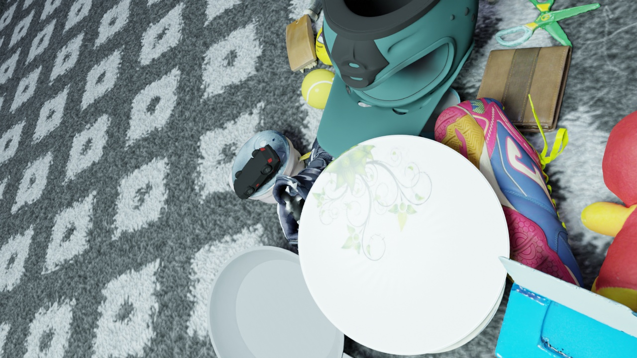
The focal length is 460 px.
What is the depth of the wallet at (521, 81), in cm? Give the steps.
Opposite edges: (479, 88), (565, 88)
Actual size ≈ 10.8 cm
Size in the image = 565 − 479 = 86 px
Depth = focal length × actual size ÷ size in the image = 460 × 10.8 ÷ 86 = 57.8 cm
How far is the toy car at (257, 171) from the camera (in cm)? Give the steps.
Opposite edges: (234, 192), (275, 151)
Actual size ≈ 8.7 cm
Size in the image = √((275 − 234)² + (192 − 151)²) = 58 px
Depth = focal length × actual size ÷ size in the image = 460 × 8.7 ÷ 58 = 69.0 cm
